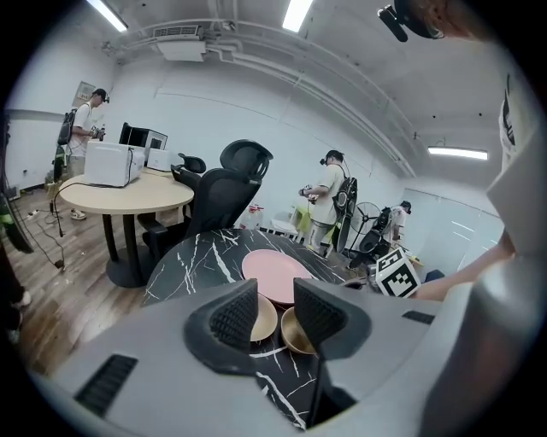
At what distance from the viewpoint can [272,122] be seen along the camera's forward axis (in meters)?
1.983

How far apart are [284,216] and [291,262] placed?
201.0cm

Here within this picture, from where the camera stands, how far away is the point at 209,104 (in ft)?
5.538

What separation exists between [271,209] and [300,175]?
0.853m

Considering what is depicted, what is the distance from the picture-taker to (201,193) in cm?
43.8

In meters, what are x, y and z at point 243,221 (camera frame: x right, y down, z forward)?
(-0.476, 0.052, 1.983)

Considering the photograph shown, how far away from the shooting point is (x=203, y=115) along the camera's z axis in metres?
1.735

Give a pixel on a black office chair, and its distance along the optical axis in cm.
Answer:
(224, 183), 50.0 cm

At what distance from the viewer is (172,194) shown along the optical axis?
73.3cm

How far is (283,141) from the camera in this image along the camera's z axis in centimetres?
211.2

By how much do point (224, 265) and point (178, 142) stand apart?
8.378ft

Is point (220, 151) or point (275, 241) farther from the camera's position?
point (220, 151)

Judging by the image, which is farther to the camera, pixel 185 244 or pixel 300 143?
pixel 300 143

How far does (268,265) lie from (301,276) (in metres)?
0.127

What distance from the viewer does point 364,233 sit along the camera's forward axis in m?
2.874

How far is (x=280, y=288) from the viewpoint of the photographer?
37.8 centimetres

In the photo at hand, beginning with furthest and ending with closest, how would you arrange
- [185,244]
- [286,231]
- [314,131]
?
1. [314,131]
2. [286,231]
3. [185,244]

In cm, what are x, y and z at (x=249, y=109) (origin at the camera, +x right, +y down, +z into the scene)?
(-42.9, -191.1, 184.7)
